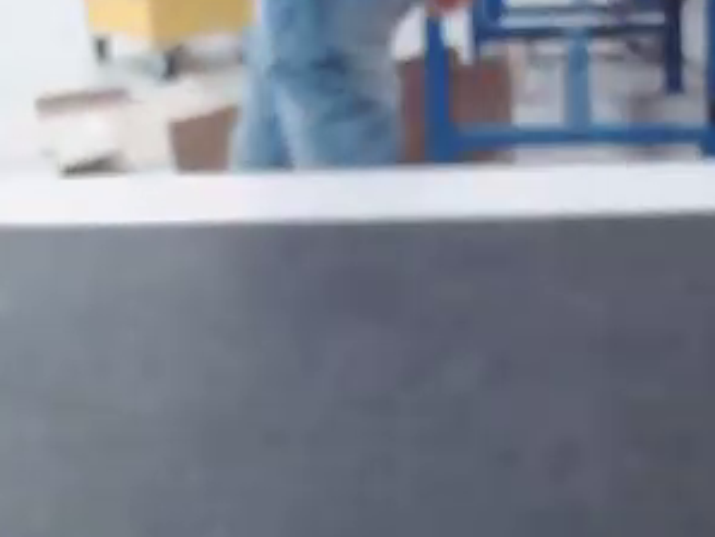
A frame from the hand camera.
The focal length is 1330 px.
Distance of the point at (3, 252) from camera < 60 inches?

yes

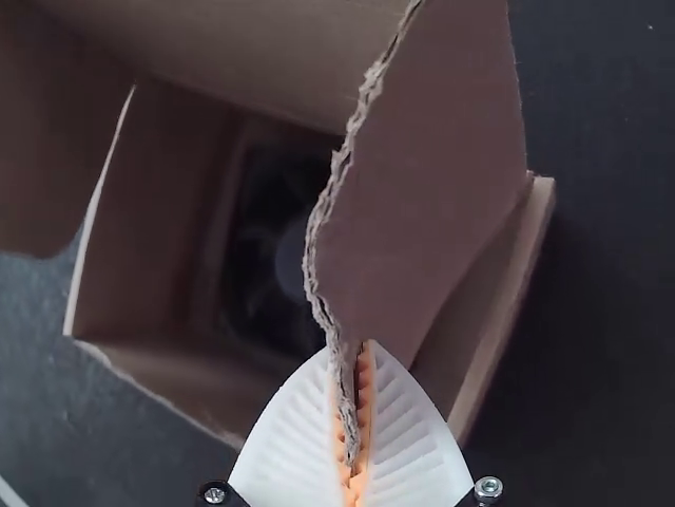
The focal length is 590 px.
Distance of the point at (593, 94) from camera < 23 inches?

yes

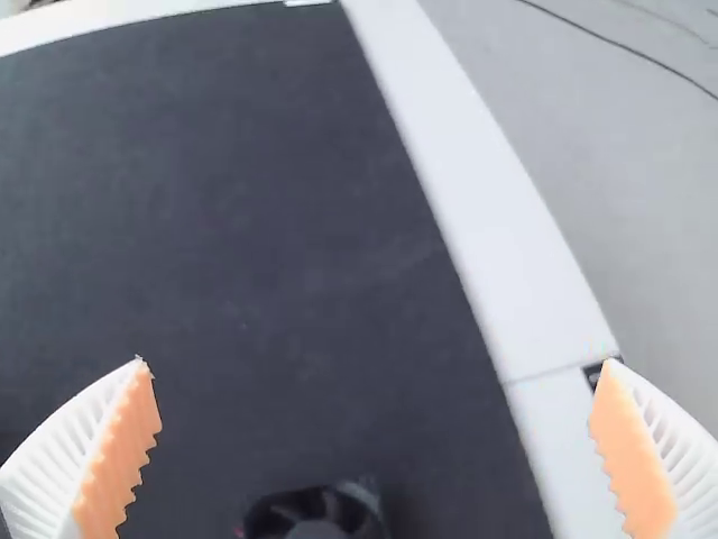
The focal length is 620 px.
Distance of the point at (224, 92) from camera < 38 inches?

yes

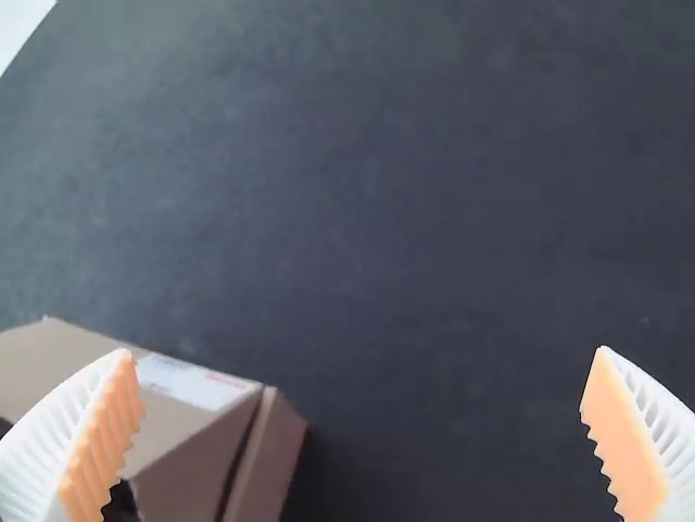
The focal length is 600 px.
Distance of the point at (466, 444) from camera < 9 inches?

no

